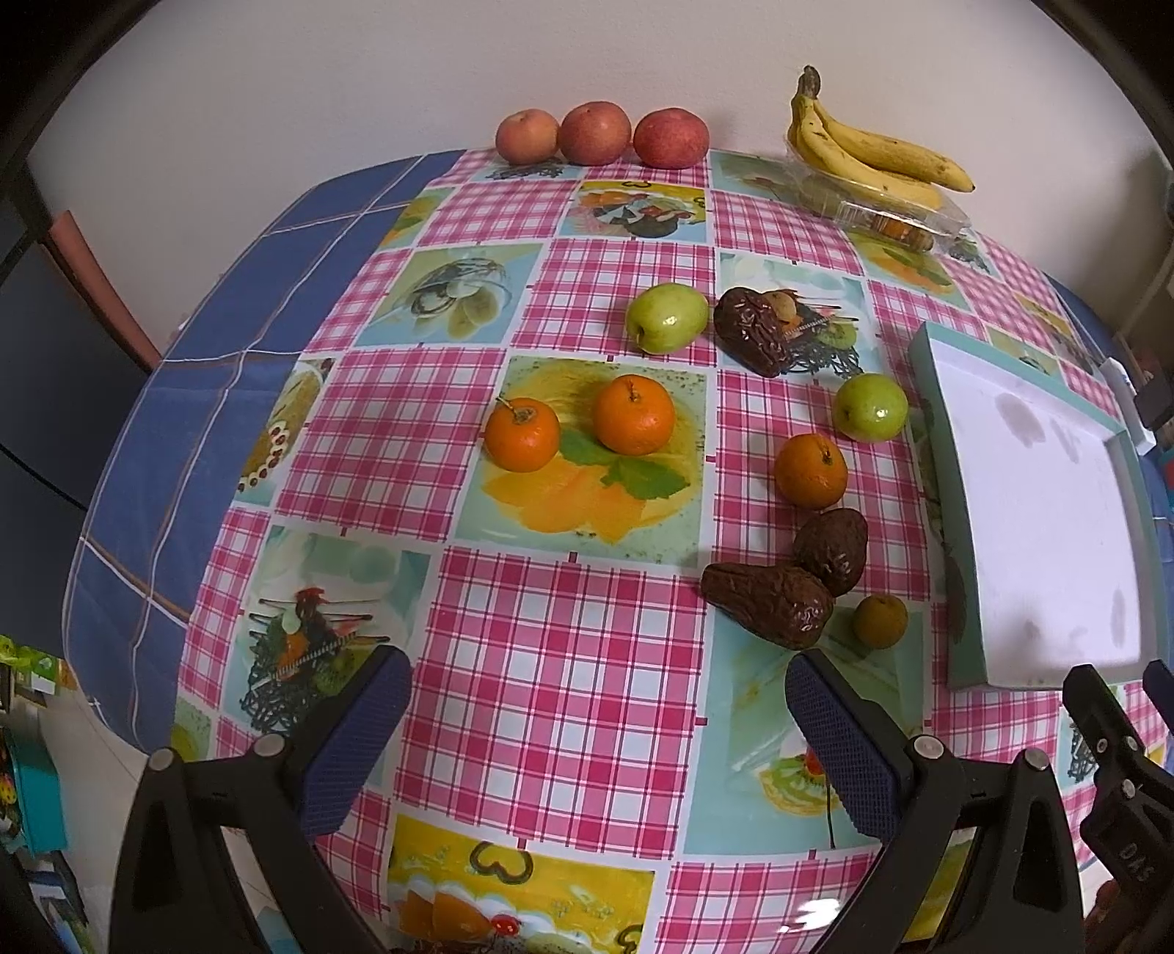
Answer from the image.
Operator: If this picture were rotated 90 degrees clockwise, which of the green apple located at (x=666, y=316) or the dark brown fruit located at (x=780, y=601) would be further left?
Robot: The dark brown fruit
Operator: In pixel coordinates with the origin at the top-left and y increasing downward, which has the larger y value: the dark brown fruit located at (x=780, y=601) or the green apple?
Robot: The dark brown fruit
